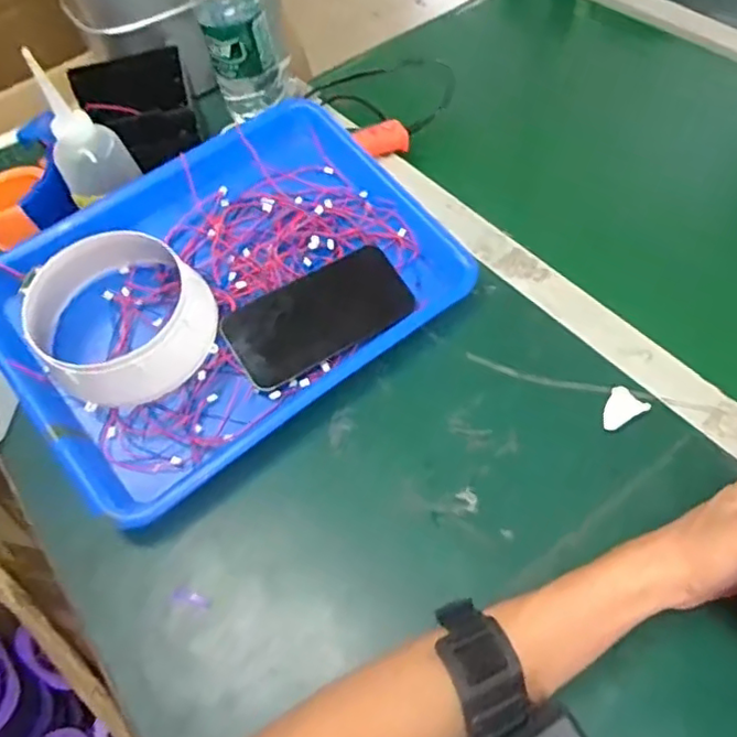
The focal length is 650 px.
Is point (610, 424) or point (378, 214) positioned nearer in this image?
point (610, 424)

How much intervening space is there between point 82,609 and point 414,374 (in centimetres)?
27.5

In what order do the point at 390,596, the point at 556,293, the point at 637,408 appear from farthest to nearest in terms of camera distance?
the point at 556,293, the point at 637,408, the point at 390,596

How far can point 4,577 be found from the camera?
51.4cm

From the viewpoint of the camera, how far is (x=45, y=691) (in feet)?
2.916

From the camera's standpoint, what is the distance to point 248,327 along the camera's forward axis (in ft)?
1.698

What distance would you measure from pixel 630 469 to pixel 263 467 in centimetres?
25.9

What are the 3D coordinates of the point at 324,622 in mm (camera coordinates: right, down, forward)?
(-25, 157, 413)

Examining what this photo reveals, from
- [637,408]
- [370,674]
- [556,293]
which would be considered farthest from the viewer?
[556,293]

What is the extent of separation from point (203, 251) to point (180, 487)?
20.0 cm

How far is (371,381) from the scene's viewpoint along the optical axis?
1.694 ft

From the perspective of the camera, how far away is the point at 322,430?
49.2cm

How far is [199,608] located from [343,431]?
15.0 centimetres

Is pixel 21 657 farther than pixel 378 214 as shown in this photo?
Yes

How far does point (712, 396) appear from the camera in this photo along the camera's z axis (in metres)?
0.467

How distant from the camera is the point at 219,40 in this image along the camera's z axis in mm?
619

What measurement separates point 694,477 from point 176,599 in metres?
0.353

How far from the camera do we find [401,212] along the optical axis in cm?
56.1

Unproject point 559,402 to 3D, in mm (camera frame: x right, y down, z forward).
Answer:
(143, 25, 476)

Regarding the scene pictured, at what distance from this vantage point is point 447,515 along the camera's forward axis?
445 mm

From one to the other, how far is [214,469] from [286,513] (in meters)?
0.059

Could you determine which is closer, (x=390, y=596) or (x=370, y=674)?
(x=370, y=674)

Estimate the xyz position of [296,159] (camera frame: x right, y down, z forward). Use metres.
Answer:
(-0.062, -0.189, 0.591)
